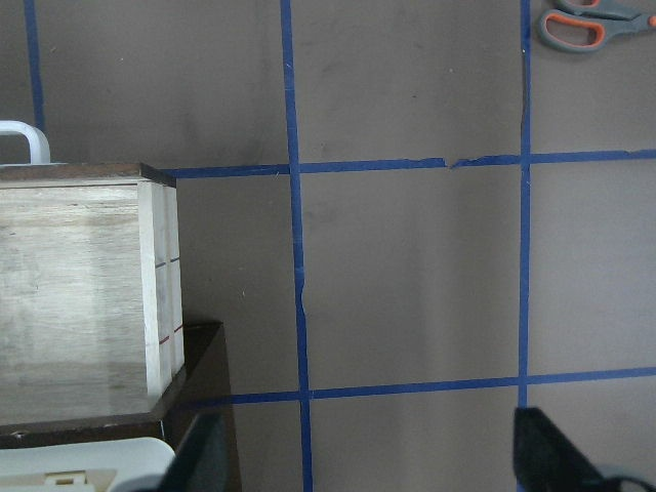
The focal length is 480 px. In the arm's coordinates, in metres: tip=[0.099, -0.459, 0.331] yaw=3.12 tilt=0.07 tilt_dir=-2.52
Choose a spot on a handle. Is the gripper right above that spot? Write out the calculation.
Handle: at (39, 149)
Where the gripper would land: (325, 284)
Gap right in the image ≈ -0.196 m
Gap up in the image ≈ 0.119 m
Image right, in the arm's axes = (cos(yaw), sin(yaw)) = (cos(3.12), sin(3.12)) = (-1.000, 0.022)
Image up, in the arm's axes = (-sin(yaw), cos(yaw)) = (-0.022, -1.000)
Move = gap right × image right + gap up × image up = -0.196 × (-1.000, 0.022) + 0.119 × (-0.022, -1.000) = (0.193, -0.123) m
Target = tip + move = (0.099, -0.459) + (0.193, -0.123) = (0.292, -0.582) m
Length of the move = √(0.193² + (-0.123)²) = 0.229 m
Lined up (within 0.02 m)? 0.229 ≥ 0.02, so no
